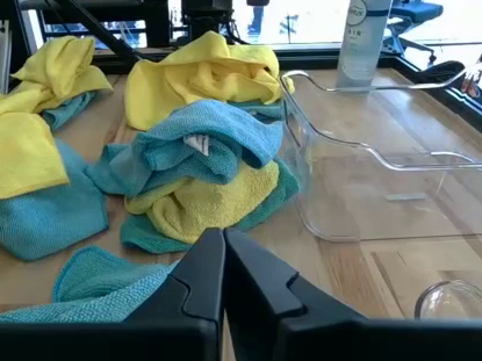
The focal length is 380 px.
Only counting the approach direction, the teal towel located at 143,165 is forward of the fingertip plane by 20cm.
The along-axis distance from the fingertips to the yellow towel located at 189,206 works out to 21cm.
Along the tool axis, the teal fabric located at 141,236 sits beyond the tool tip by 21cm.
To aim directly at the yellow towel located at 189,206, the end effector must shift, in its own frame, down.
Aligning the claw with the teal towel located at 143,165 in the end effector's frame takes 5cm left and 4cm down.
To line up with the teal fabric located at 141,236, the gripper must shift left.
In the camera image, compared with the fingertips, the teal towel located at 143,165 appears higher.
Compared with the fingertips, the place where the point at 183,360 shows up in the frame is lower.
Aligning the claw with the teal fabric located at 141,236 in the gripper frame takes 5cm left and 11cm down.
